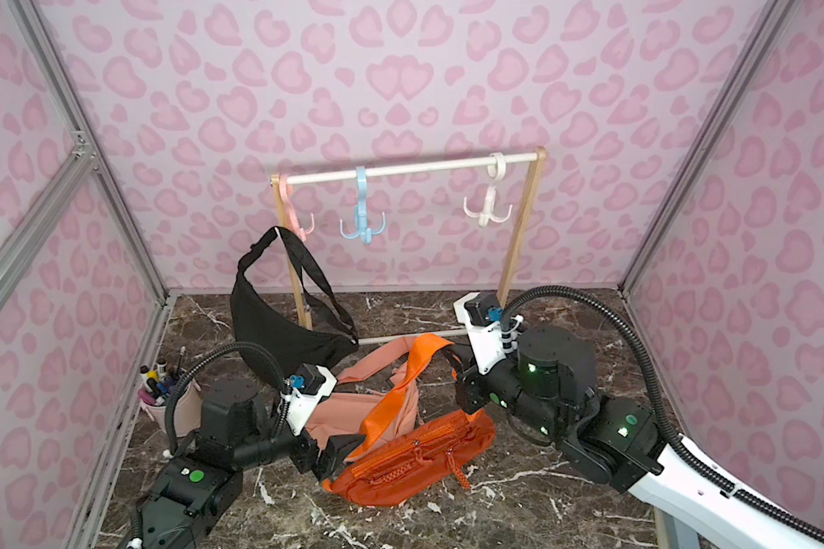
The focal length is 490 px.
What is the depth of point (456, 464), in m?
0.859
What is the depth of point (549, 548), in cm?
83.7
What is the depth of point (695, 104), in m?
0.918
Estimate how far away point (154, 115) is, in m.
0.929
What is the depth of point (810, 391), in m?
0.777
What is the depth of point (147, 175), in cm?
101.9
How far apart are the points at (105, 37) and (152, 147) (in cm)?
19.7
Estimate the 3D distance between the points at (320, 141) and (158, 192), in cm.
37.4
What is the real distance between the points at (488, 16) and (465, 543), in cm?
89.3
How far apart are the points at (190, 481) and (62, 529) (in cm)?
53.6
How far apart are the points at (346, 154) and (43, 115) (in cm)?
54.0
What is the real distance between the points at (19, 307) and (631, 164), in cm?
117.9
